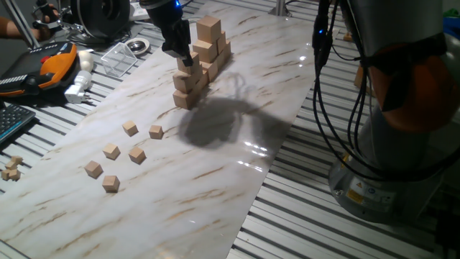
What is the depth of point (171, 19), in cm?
73.5
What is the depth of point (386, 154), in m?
0.656
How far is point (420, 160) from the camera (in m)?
0.651
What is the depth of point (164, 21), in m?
0.735
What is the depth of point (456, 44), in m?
0.534
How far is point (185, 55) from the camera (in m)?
0.820
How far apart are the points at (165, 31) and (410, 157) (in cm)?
58.0
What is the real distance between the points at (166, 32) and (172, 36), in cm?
1.6
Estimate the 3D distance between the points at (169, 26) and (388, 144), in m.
0.532
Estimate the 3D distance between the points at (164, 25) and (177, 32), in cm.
3.7
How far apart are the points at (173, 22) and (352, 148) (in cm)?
48.2
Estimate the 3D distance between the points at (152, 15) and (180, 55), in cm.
10.9
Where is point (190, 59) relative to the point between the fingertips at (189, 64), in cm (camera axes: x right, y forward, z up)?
0.5, -0.7, 1.1
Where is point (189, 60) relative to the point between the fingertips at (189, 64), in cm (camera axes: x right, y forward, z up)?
0.3, -2.1, 0.5
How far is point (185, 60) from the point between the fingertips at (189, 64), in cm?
2.9
